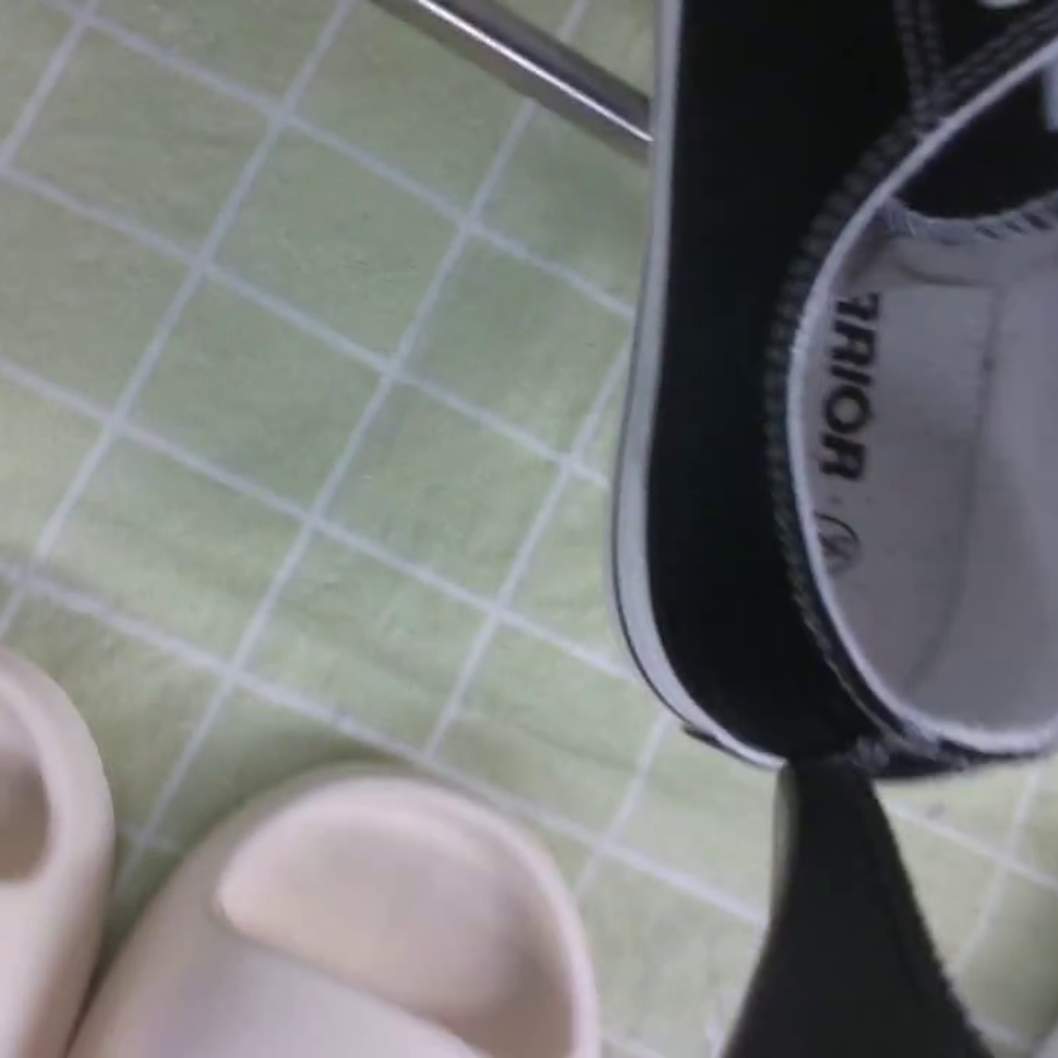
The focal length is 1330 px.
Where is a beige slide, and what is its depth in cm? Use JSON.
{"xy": [363, 927], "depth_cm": 28.4}
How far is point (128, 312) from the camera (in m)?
0.30
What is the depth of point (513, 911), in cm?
29.3
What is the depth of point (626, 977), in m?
0.32
